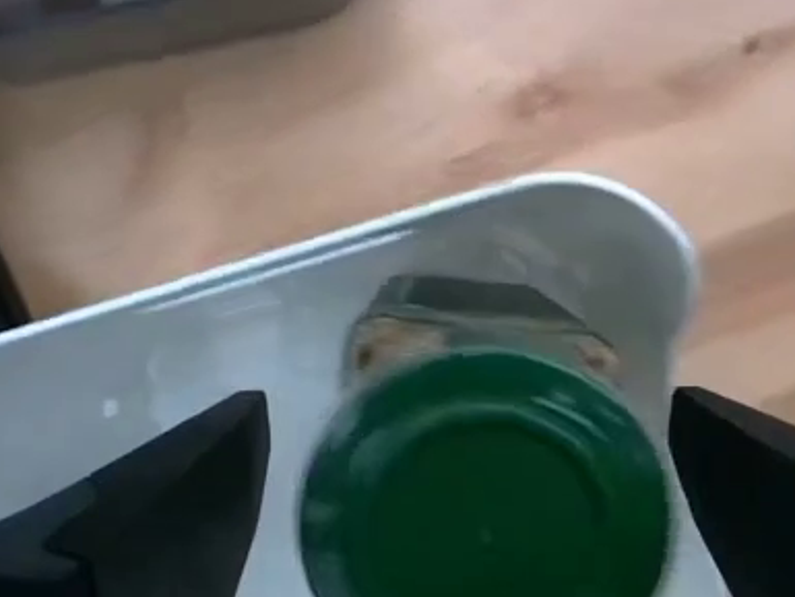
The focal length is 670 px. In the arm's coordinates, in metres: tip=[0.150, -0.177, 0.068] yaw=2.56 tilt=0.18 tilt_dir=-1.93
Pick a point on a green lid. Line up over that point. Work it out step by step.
Green lid: pixel (486, 515)
Going straight down, the gripper lands at: (463, 419)
Offset right in the image ~ 0.001 m
Offset up in the image ~ -0.002 m
Image right, in the arm's axes = (cos(yaw), sin(yaw)) = (cos(2.56), sin(2.56)) = (-0.836, 0.549)
Image up, in the arm's axes = (-sin(yaw), cos(yaw)) = (-0.549, -0.836)
Move = offset right * image right + offset up * image up = 0.001 * (-0.836, 0.549) + (-0.002) * (-0.549, -0.836) = (0.000, 0.002) m
Target = tip + move = (0.150, -0.177) + (0.000, 0.002) = (0.150, -0.175) m
Distance to move = sqrt(0.000**2 + 0.002**2) = 0.002 m
Already lined up (within 0.02 m)? 0.002 < 0.02, so yes
